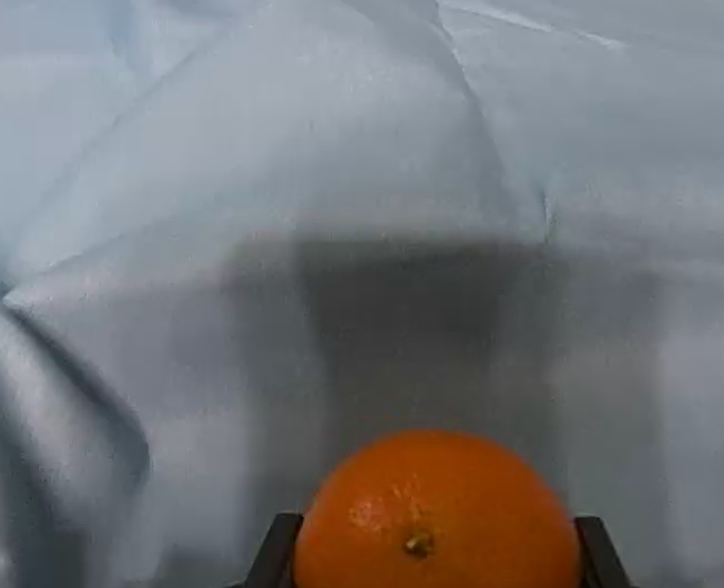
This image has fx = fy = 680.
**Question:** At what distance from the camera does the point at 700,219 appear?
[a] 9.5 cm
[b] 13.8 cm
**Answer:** [b]

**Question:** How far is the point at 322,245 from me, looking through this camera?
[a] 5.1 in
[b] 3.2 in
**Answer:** [a]

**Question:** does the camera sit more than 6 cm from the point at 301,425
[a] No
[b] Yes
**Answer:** [b]

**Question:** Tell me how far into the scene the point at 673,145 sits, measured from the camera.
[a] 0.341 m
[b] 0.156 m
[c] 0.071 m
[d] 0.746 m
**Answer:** [b]

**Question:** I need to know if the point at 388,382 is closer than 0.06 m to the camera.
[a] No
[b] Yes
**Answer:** [a]

